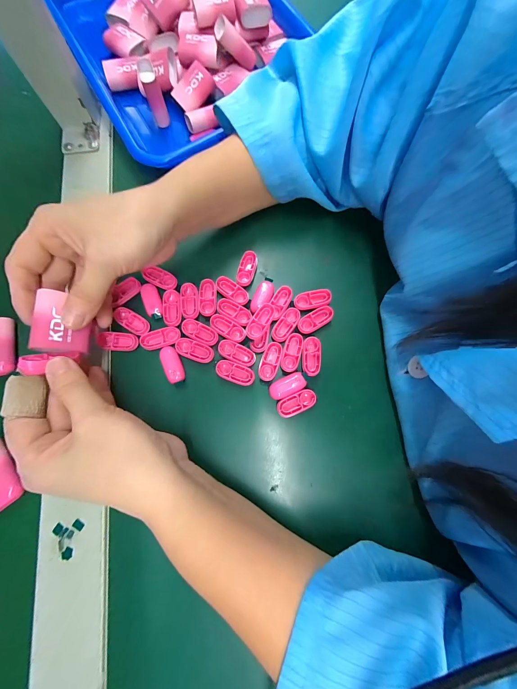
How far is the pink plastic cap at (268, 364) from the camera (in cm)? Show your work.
Opposite edges: (277, 342), (263, 381)
Actual span ≈ 3.6 cm
Apparent span = √((277 - 263)² + (381 - 342)²) = 41 px
Focal length ≈ 260 px
Distance from the camera = focal length · actual span / apparent span = 260 · 3.6 / 41 = 22.8 cm
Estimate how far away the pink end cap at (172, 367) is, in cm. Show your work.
Opposite edges: (166, 346), (178, 383)
Actual span ≈ 3.3 cm
Apparent span = √((178 - 166)² + (383 - 346)²) = 39 px
Distance from the camera = focal length · actual span / apparent span = 260 · 3.3 / 39 = 22.0 cm
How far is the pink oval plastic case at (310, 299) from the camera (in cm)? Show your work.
Opposite edges: (293, 304), (331, 295)
Actual span ≈ 3.6 cm
Apparent span = √((331 - 293)² + (304 - 295)²) = 39 px
Distance from the camera = focal length · actual span / apparent span = 260 · 3.6 / 39 = 24.0 cm
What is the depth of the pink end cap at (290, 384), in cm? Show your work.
Opposite edges: (269, 394), (305, 378)
Actual span ≈ 3.3 cm
Apparent span = √((305 - 269)² + (394 - 378)²) = 39 px
Distance from the camera = focal length · actual span / apparent span = 260 · 3.3 / 39 = 22.0 cm
